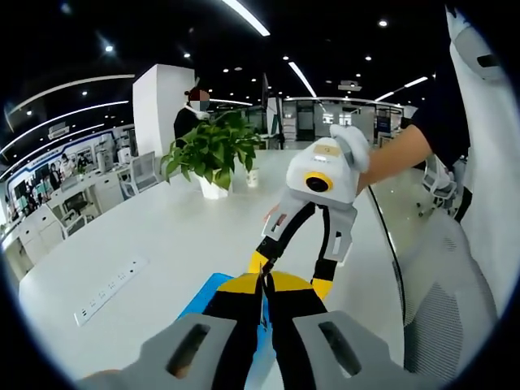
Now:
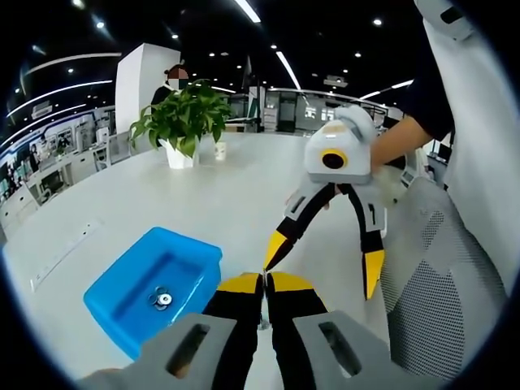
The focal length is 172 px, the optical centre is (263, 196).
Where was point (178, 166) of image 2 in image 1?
[212, 196]
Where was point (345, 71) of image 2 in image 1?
[358, 75]
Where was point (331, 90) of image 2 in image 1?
[346, 95]
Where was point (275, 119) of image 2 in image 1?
[294, 129]
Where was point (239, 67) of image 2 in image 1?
[253, 80]
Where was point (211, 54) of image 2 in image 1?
[225, 70]
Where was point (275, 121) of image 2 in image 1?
[295, 131]
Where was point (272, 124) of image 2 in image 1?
[292, 134]
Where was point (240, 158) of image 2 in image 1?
[271, 183]
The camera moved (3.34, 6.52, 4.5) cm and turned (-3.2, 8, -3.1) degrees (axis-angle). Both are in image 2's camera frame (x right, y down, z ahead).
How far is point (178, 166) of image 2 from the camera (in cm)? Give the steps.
In image 1: (212, 196)
Lens distortion: too large to triangulate
Estimated depth ≈ 61.3 cm
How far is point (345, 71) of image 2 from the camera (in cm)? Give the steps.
In image 1: (358, 75)
Lens distortion: too large to triangulate
Estimated depth ≈ 345.0 cm
